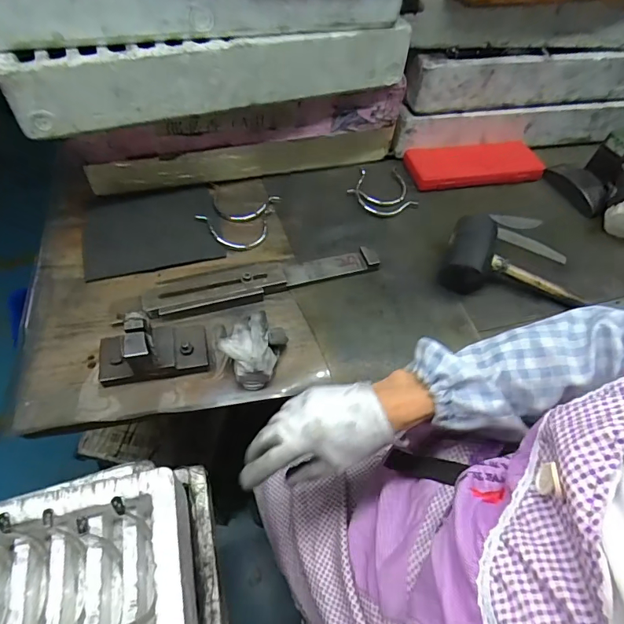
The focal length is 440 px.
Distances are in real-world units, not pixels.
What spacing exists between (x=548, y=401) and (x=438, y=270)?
337 millimetres

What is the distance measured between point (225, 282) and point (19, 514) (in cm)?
35.9

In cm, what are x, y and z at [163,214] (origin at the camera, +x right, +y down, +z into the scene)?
(-23.4, -15.5, 69.6)

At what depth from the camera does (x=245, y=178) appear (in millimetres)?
813

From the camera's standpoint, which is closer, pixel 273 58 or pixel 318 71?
pixel 273 58

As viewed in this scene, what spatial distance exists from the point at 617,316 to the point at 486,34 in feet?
1.880

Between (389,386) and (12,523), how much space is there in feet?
1.270

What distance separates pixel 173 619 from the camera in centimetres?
38.9

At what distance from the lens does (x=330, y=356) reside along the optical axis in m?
0.610

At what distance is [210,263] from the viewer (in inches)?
26.98

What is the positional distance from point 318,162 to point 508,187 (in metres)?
0.372

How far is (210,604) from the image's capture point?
1.797 ft

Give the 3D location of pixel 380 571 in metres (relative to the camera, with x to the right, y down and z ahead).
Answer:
(0.066, 0.248, 0.420)

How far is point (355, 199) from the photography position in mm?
805

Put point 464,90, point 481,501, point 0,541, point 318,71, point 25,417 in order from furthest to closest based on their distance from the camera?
point 464,90
point 318,71
point 25,417
point 0,541
point 481,501

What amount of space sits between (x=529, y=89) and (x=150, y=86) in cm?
68.5

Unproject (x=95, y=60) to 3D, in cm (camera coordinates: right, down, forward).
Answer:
(-25.0, -29.1, 50.9)

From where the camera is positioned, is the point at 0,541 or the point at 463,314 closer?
the point at 0,541

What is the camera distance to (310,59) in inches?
24.35

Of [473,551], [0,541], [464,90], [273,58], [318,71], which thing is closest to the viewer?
[473,551]

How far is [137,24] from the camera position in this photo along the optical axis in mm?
529

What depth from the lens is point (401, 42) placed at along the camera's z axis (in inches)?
25.44

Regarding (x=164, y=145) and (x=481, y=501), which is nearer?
(x=481, y=501)
